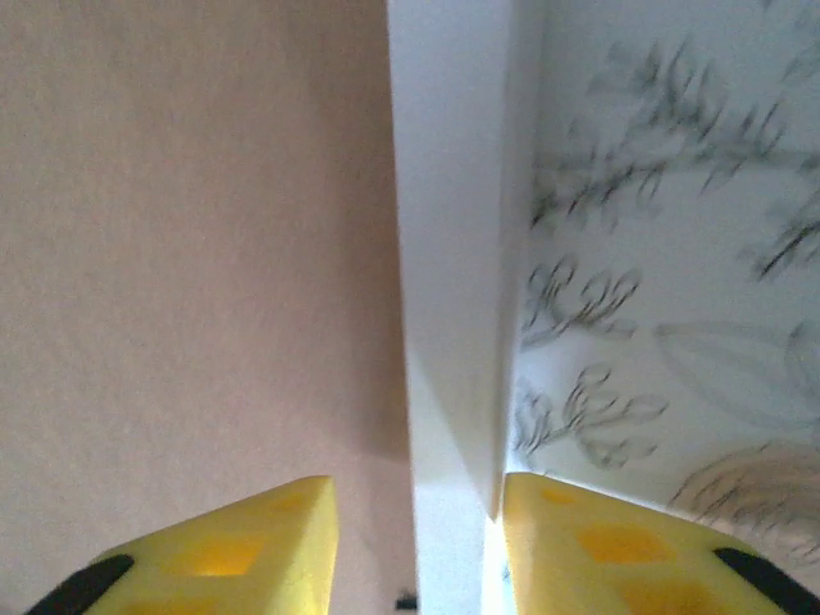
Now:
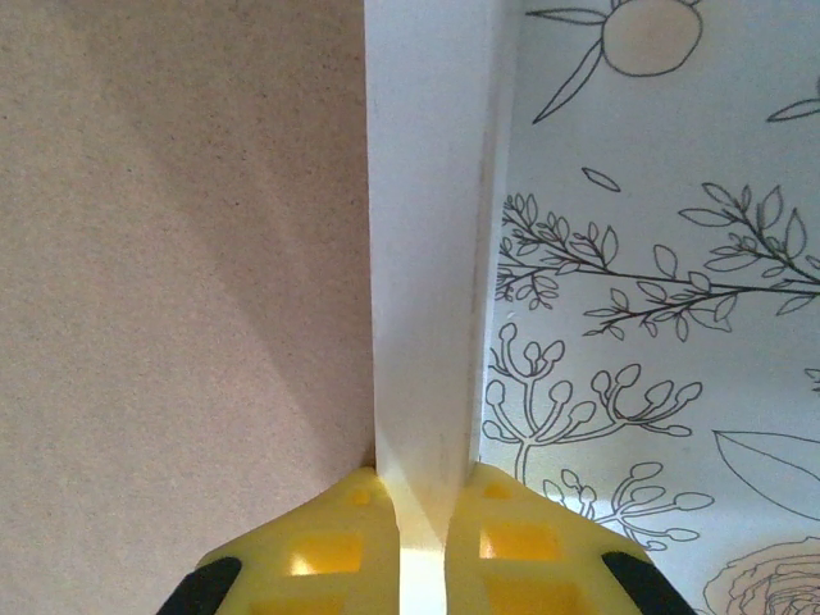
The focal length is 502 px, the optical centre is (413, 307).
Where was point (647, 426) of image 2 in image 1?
[590, 326]
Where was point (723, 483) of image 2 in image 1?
[673, 385]
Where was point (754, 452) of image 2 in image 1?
[699, 349]
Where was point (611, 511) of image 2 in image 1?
[565, 425]
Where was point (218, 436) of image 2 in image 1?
[216, 364]
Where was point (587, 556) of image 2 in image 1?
on the gripper
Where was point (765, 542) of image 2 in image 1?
[724, 449]
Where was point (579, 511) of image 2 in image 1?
[538, 424]
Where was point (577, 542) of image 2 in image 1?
on the gripper
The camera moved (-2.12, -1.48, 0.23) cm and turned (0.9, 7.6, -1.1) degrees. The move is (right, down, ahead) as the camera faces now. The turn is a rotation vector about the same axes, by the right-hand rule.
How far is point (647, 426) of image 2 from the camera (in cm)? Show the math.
Match in image 1: (590, 326)
Lens distortion: small
Corrected for the turn = (590, 326) rotated by (-0.9, -7.6, 1.1) degrees = (518, 336)
Parallax in x = 518 - 647 = -129 px
Pixels from centre = 518 - 413 = 105 px
Depth = (focal length * move right - pixels from centre * move ahead) / parallax = (502 * (-2.12) - 105 * 0.23) / (-129) = (-1064.24 - 24.15) / (-129) = -1088.39 / (-129) = 8.4 cm
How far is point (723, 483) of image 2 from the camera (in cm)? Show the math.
Match in image 1: (673, 385)
Lens distortion: small
Corrected for the turn = (673, 385) rotated by (-0.9, -7.6, 1.1) degrees = (593, 393)
Parallax in x = 593 - 723 = -130 px
Pixels from centre = 593 - 413 = 180 px
Depth = (focal length * move right - pixels from centre * move ahead) / parallax = (502 * (-2.12) - 180 * 0.23) / (-130) = (-1064.24 - 41.4) / (-130) = -1105.64 / (-130) = 8.5 cm
